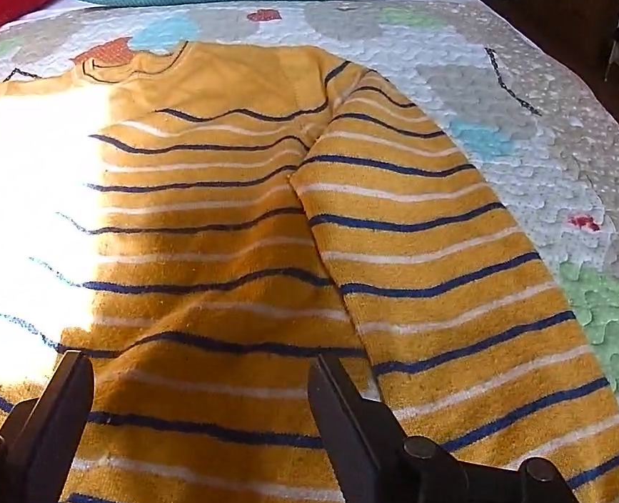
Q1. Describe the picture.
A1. A mustard-yellow sweater with dark blue and whitish stripes lies on a quilted, patterned cover, with two black gripper fingers at the bottom and bright sunlight on the left.

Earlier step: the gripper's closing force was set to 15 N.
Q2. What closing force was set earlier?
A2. The closing force was set to 15 N.

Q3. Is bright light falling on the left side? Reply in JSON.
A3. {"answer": "yes"}

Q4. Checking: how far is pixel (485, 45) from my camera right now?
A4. 43.7cm

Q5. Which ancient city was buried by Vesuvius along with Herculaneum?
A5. Pompeii

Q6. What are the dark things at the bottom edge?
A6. They are the black fingers of a gripper.

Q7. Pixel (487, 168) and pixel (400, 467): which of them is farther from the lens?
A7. Pixel (487, 168)

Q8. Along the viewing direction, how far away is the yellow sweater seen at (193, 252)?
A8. 23.4cm

